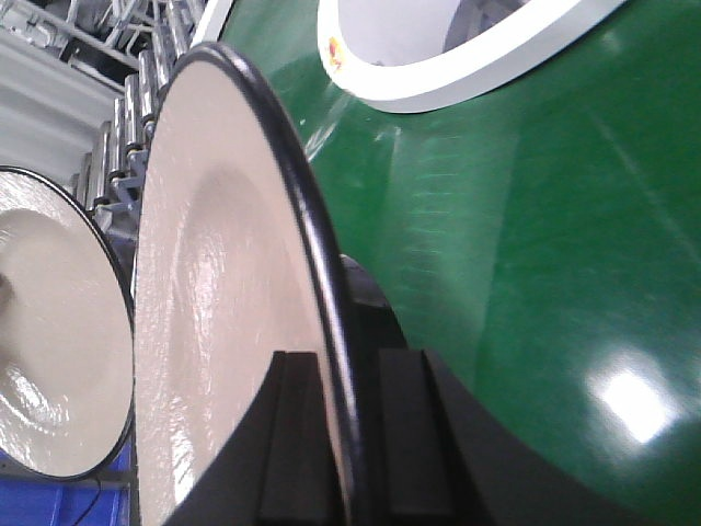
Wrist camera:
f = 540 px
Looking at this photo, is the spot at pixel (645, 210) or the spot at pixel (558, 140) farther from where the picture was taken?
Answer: the spot at pixel (558, 140)
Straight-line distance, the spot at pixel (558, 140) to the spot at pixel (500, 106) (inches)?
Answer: around 3.2 inches
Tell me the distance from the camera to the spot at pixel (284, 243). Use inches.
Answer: around 5.7 inches
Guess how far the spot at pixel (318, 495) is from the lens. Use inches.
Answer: around 3.0 inches
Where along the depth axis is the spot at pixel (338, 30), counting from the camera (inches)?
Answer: around 26.7 inches
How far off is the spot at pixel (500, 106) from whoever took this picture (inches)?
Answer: around 19.6 inches
